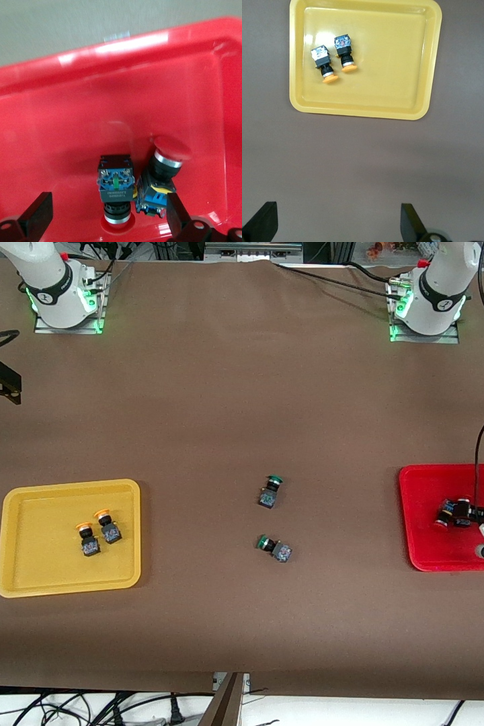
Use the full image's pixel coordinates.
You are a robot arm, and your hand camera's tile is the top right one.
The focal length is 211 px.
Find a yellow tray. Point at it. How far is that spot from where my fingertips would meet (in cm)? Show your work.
Where the fingertips would meet: at (341, 208), depth ≈ 16.4 cm
Yellow tray: at (408, 71), depth ≈ 50.7 cm
Forward = object depth - fingertip depth = 50.7 - 16.4 = 34.3 cm
Right of the fingertips ≈ 13.9 cm
Down from the fingertips ≈ -20.4 cm
Distance = √(forward² + right² + down²) = √(34.3² + 13.9² + (-20.4)²) = 42.3 cm
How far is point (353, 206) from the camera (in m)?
0.588
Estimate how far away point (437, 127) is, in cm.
53.4
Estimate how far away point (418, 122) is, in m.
0.532
